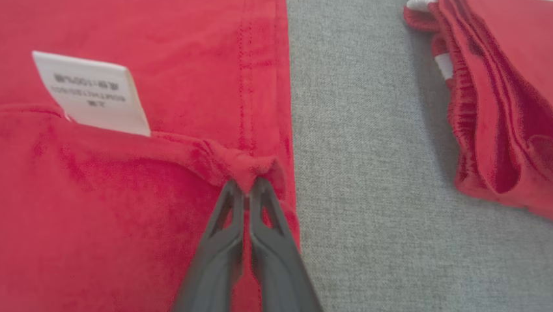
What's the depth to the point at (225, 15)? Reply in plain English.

Relative to the camera, the point at (225, 15) sits at a depth of 6.7 in.

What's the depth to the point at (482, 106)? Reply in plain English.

Relative to the camera, the point at (482, 106) sits at a depth of 5.3 in.

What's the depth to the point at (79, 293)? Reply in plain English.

Relative to the camera, the point at (79, 293) sits at a depth of 4.1 in.

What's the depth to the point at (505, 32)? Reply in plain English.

Relative to the camera, the point at (505, 32) sits at a depth of 5.9 in.

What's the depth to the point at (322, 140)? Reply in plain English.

Relative to the camera, the point at (322, 140) sits at a depth of 5.9 in.

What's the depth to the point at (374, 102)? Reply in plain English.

Relative to the camera, the point at (374, 102) sits at a depth of 6.6 in.

